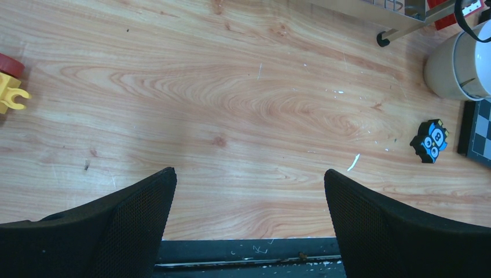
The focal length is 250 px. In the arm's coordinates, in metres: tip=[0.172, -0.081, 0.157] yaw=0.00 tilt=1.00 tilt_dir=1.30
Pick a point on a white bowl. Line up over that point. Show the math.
White bowl: pixel (473, 51)
Where the gripper would land: (200, 165)
Gap right in the picture ≈ 0.365 m
Gap up in the picture ≈ 0.166 m
Picture right, in the arm's axes = (cos(yaw), sin(yaw)) = (cos(0.00), sin(0.00)) = (1.000, 0.000)
Picture up, in the arm's axes = (-sin(yaw), cos(yaw)) = (0.000, 1.000)
Move = gap right × picture right + gap up × picture up = 0.365 × (1.000, 0.000) + 0.166 × (0.000, 1.000) = (0.365, 0.166) m
New position = tip + move = (0.172, -0.081) + (0.365, 0.166) = (0.537, 0.085) m
Distance to move = √(0.365² + 0.166²) = 0.401 m
Already lined up (within 0.02 m)? 0.401 ≥ 0.02, so no
